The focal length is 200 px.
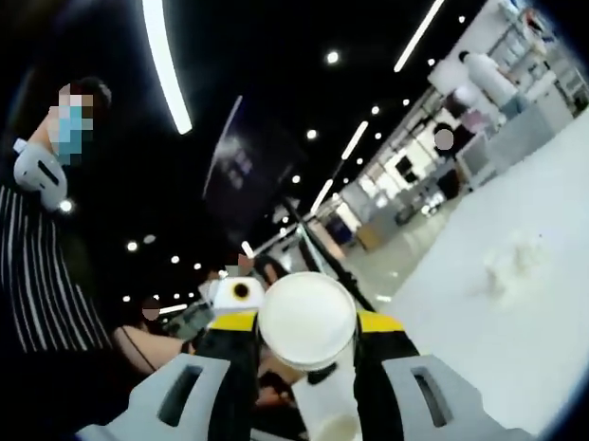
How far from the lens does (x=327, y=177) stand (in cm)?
548.3

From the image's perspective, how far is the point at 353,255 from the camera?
225.31 inches

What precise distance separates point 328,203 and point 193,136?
4.359 meters

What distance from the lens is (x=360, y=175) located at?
5.433 meters

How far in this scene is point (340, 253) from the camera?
5.821m

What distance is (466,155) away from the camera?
4.046 feet

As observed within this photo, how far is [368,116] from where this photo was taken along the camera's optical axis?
12.612 feet

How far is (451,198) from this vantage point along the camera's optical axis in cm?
332.7

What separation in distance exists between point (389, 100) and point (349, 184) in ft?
8.700

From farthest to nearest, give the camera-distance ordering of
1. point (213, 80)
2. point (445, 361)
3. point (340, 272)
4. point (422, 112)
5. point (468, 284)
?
point (422, 112) > point (213, 80) > point (340, 272) > point (468, 284) > point (445, 361)

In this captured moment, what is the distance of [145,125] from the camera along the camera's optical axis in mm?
1613

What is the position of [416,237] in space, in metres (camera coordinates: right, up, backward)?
(2.527, -0.347, -3.619)

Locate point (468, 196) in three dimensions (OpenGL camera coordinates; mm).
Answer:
(929, 135, -780)

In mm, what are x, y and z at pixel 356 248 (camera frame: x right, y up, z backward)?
(1794, -830, -5650)

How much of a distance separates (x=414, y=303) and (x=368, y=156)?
5.609 m

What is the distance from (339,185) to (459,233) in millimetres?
5249

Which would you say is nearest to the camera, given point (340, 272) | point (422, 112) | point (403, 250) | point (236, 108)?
point (236, 108)

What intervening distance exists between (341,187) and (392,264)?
9.493ft

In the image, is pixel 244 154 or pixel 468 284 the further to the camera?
pixel 244 154

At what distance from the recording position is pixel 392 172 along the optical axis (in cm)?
504.6

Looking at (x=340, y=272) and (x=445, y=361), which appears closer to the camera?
(x=445, y=361)

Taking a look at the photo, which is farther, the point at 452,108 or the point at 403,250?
the point at 403,250

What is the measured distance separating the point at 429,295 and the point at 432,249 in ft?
1.057
